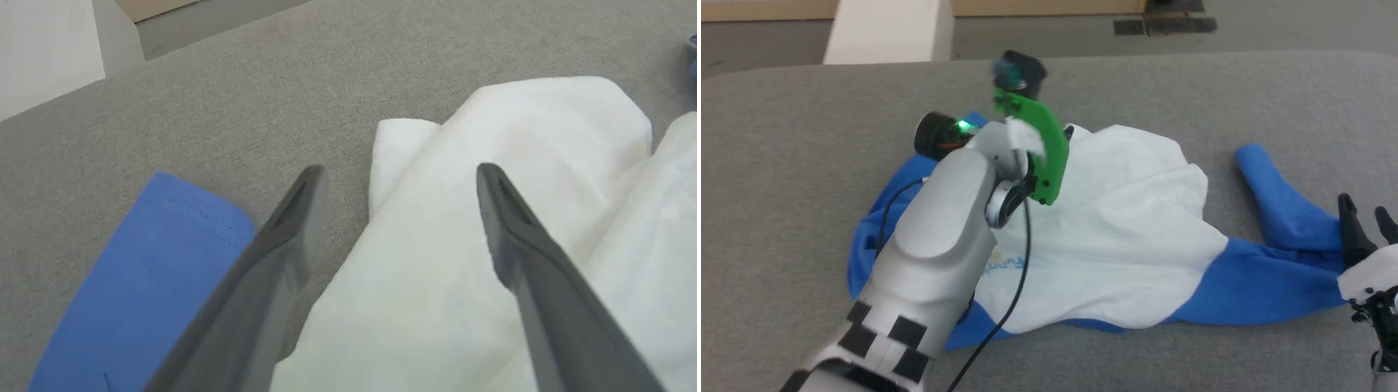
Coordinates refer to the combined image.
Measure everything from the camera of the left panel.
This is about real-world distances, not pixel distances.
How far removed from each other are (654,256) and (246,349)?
0.602 ft

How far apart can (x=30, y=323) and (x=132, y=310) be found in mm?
68

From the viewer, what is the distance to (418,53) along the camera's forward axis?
0.832 ft

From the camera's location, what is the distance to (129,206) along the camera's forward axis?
0.763 ft

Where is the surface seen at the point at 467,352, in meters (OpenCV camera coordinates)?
(0.058, 0.075, 0.186)

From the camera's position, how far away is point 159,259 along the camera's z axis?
8.05 inches

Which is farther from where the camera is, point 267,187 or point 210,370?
point 267,187

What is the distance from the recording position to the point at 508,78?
0.793 ft

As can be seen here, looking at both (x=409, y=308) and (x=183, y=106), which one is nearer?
(x=409, y=308)

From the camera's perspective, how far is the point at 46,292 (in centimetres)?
22.1

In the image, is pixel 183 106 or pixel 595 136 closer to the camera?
pixel 595 136

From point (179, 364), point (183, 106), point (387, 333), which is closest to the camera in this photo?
point (179, 364)

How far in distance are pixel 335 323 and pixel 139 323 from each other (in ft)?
0.31

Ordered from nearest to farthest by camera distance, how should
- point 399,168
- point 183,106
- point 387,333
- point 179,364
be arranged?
point 179,364
point 387,333
point 399,168
point 183,106

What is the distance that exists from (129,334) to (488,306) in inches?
6.87

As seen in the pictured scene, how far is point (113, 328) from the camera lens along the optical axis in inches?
7.72

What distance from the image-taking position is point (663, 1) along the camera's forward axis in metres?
0.26

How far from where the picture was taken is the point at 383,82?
24.8cm

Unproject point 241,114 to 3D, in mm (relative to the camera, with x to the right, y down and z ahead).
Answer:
(-69, -53, 247)

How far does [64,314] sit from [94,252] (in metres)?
0.03

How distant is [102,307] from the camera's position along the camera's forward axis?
19.9cm

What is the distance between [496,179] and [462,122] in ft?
0.43

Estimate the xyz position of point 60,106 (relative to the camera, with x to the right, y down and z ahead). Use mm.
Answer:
(-194, -61, 263)
